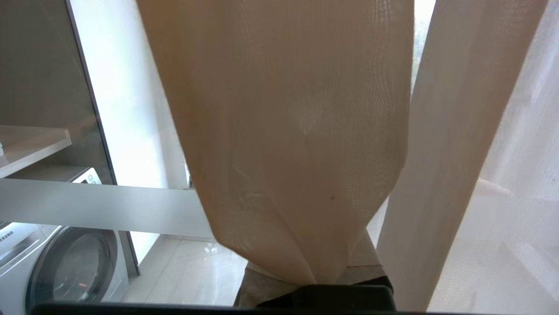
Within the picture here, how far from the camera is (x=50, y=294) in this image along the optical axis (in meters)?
1.082

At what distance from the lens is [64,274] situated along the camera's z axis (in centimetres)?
115.5

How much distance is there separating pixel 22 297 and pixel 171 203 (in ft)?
3.556

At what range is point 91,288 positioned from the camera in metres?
1.325

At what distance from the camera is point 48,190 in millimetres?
366

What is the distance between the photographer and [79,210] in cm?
37.1

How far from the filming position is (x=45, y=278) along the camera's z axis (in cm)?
106.4

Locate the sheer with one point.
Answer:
[502,175]

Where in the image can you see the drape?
(288, 131)

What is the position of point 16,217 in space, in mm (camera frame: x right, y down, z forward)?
(-359, 73, 374)

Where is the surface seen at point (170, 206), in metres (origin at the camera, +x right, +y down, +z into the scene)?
(-0.152, 0.060, 0.381)

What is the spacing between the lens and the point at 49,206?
14.51 inches

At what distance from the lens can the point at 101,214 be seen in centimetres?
37.3
